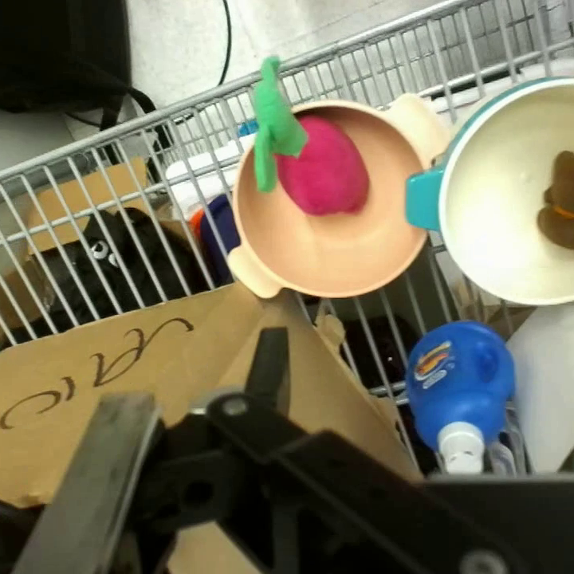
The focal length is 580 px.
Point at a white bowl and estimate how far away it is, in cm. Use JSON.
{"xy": [491, 231], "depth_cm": 36.9}
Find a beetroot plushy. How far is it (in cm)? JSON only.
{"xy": [324, 172], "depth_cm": 33.0}
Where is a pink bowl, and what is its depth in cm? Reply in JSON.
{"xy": [347, 260], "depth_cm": 38.5}
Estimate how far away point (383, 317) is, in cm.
43.6
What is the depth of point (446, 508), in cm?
8.0
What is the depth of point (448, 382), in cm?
36.6
